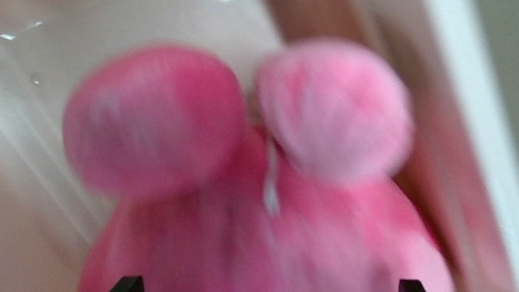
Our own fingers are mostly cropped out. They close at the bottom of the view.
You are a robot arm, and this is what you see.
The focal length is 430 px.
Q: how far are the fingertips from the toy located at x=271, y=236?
20 mm.
